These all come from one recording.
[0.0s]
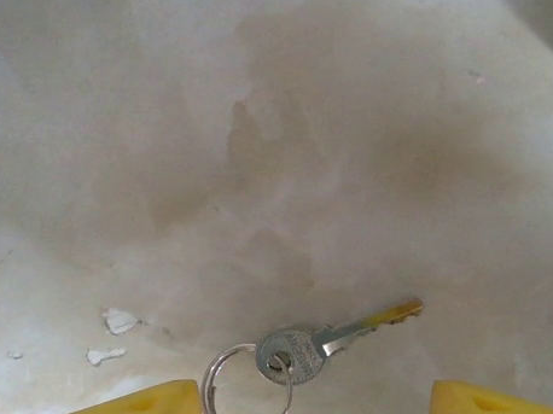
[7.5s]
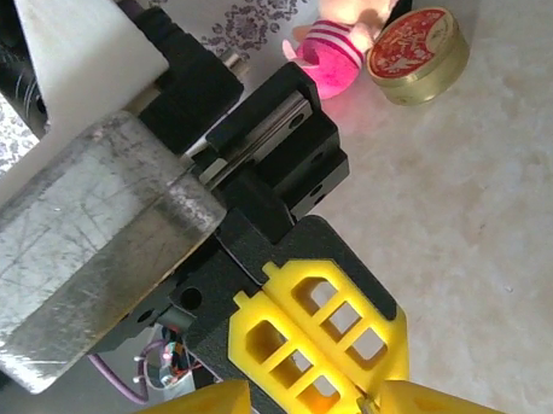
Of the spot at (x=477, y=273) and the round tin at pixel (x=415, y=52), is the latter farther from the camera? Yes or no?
Yes
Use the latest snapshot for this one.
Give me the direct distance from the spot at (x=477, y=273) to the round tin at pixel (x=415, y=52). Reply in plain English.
A straight line from the spot at (x=477, y=273) to the round tin at pixel (x=415, y=52) would be 23.2cm long.
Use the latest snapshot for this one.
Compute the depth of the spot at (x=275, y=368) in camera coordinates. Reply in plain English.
In camera coordinates, the spot at (x=275, y=368) has a depth of 13.1cm.
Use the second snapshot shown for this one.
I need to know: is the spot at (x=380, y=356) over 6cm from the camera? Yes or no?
Yes
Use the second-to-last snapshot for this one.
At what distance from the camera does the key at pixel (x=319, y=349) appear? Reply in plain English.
Judging by eye, the key at pixel (x=319, y=349) is 10.9cm from the camera.
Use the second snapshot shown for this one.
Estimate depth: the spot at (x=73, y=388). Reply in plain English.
The z-distance from the camera to the spot at (x=73, y=388) is 62.2cm.
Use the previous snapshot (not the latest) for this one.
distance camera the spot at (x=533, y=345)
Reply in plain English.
From where the picture was taken, the spot at (x=533, y=345) is about 9.9cm away.
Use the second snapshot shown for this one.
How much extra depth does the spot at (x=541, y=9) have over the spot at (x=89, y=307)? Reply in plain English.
The front-to-back separation from the spot at (x=89, y=307) back to the spot at (x=541, y=9) is 35.5cm.
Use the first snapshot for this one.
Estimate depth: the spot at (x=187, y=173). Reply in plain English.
The picture puts the spot at (x=187, y=173) at a depth of 11.3cm.
